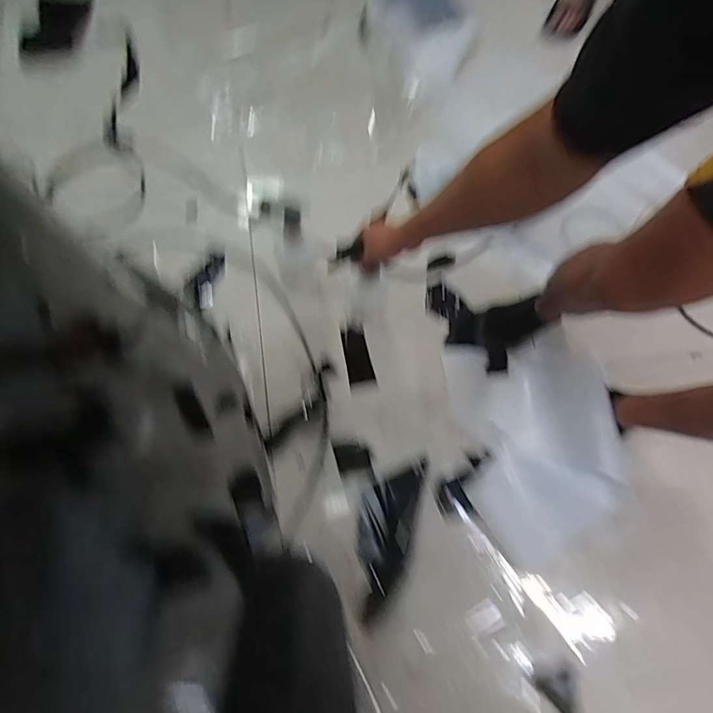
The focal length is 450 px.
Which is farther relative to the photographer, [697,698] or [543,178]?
[697,698]

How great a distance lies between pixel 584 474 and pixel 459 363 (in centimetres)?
32.1

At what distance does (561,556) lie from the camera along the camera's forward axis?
0.874 metres

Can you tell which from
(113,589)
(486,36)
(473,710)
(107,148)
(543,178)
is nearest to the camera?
(543,178)

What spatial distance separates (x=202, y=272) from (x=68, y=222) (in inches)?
12.29

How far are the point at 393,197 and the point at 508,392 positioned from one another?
1.791ft

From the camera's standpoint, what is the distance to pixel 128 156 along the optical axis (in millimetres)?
1013

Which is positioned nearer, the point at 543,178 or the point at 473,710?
the point at 543,178

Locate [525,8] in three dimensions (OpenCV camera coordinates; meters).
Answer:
(0.458, -0.942, 1.210)

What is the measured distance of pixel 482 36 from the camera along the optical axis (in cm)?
120.3

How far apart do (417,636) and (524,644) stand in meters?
0.203

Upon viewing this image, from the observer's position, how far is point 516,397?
0.939 m

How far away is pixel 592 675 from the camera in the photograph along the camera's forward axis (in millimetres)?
822

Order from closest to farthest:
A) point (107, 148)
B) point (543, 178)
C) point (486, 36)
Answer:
1. point (543, 178)
2. point (107, 148)
3. point (486, 36)

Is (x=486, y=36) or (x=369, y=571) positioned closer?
(x=369, y=571)

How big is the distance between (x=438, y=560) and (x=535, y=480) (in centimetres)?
24.9

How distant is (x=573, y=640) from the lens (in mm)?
837

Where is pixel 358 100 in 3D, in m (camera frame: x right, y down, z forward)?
(0.007, -0.761, 1.329)

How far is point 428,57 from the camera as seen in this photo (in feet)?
4.017

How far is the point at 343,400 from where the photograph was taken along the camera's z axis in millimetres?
928

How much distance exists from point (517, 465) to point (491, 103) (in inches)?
36.24

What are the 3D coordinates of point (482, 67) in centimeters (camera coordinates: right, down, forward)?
(32.9, -75.3, 116.4)

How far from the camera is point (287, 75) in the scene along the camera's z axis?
1.266m
